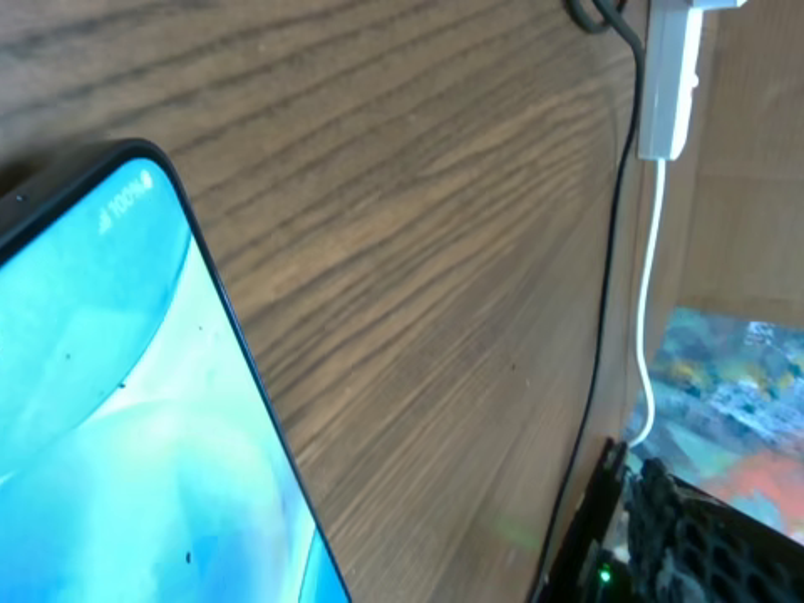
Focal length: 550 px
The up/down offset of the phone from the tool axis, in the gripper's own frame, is 20 millimetres up.
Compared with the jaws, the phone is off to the left.
